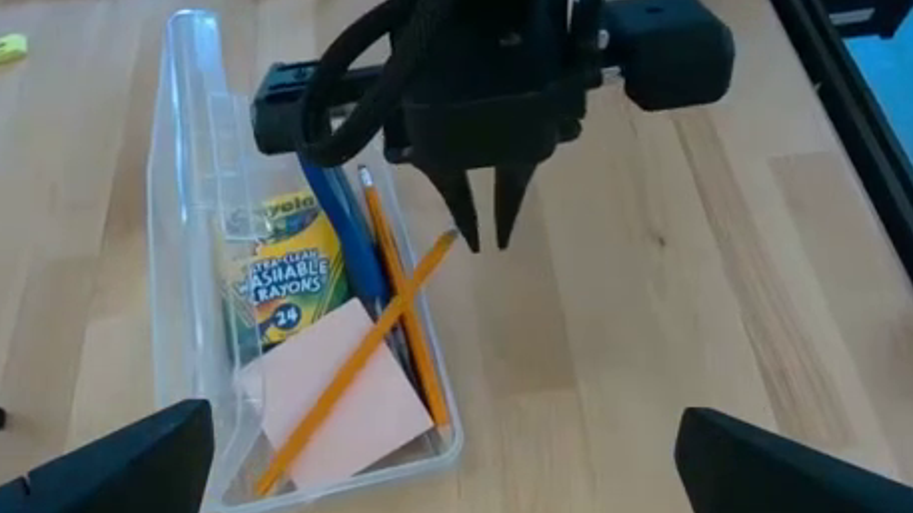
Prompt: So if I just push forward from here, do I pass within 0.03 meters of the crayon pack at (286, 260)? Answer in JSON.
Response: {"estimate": false}

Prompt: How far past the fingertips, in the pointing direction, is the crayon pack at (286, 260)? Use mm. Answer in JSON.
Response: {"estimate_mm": 260}

